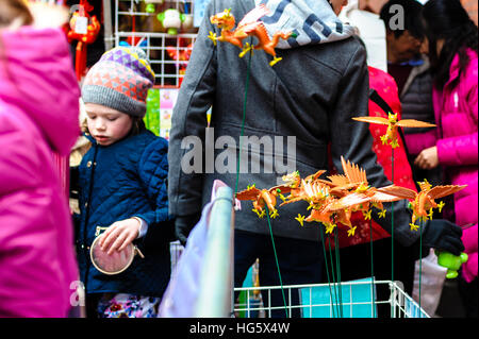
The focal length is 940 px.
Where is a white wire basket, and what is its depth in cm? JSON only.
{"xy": [330, 300], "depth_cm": 237.6}
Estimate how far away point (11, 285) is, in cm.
156.2
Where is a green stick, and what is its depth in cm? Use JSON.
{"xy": [276, 260], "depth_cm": 224.2}
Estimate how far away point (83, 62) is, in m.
3.381
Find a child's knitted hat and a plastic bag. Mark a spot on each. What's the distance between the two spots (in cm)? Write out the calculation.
Child's knitted hat: pixel (119, 81), depth ≈ 272.4 cm
Plastic bag: pixel (429, 283), depth ≈ 345.5 cm
Gap in the image plane ≈ 124.3 cm
Depth gap = 345.5 - 272.4 = 73.1 cm
Straight-line distance = √(gap in the image plane² + depth gap²) = √(124.3² + 73.1²) = 144.2 cm
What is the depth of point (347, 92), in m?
2.459
